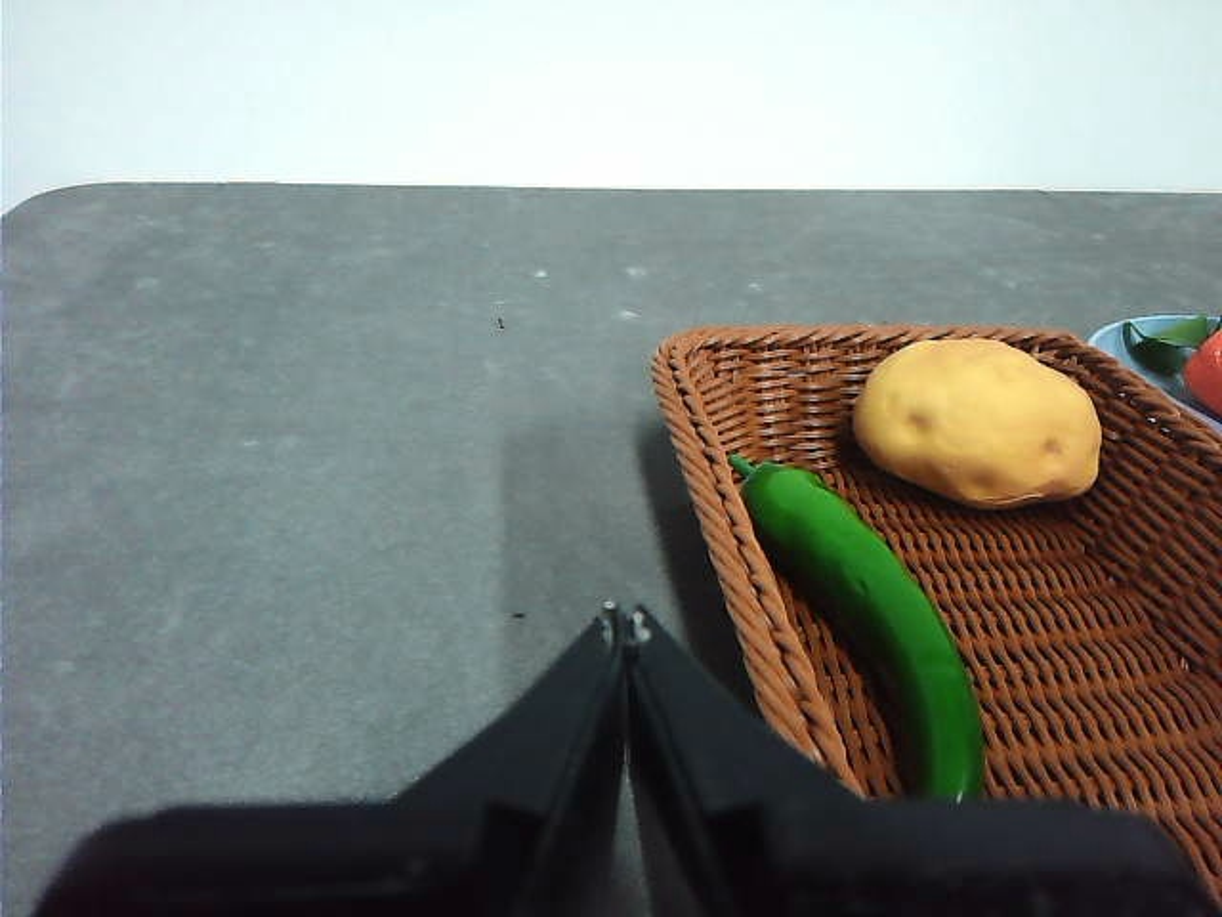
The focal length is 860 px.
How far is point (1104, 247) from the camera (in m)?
0.68
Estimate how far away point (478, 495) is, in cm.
36.2
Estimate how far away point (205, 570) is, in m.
0.31
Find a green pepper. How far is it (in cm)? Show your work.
Position in the image: (812, 533)
Opposite edges: (778, 464), (981, 786)
Span in pixels = sqrt((981 - 778)**2 + (786 - 464)**2) = 381 px
Actual span ~ 12.6 cm
Depth = focal length * actual span / span in pixels = 860 * 12.6 / 381 = 28.4 cm
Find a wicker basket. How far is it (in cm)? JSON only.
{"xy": [1079, 606], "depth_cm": 30.7}
